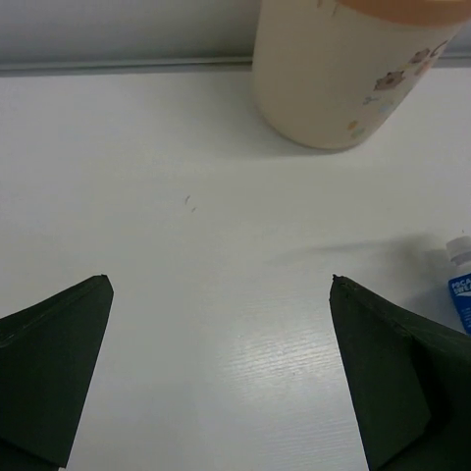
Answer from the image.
[request] If this photo were mirrored horizontally, on which side of the gripper would the labelled bottle at (464, 289) appear, left or right?
[reply] left
[request] Which way should the camera turn, left or right, for the labelled bottle at (464, 289) to still be visible after whatever is at the centre of the current view has left the frame?
[reply] right
